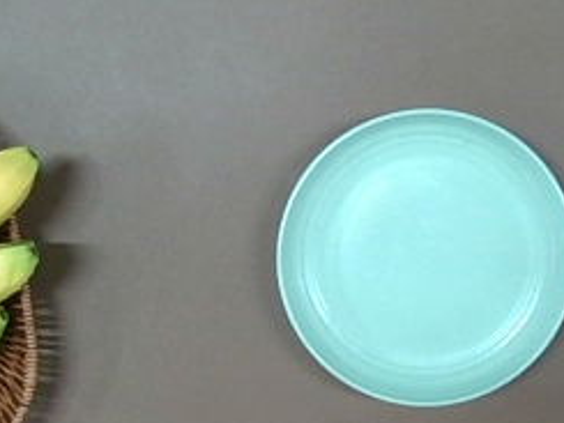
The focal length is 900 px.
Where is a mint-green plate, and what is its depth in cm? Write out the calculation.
Position in the image: (424, 258)
Opposite edges: (322, 363), (533, 151)
Span in the image = sqrt((533 - 322)^2 + (363 - 151)^2) = 299 px
Physical span ≈ 19.9 cm
Distance from the camera = focal length * physical span / span in the image = 900 * 19.9 / 299 = 59.9 cm
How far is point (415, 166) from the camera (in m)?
0.599
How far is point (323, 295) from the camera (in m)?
0.612
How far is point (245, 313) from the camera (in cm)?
62.8
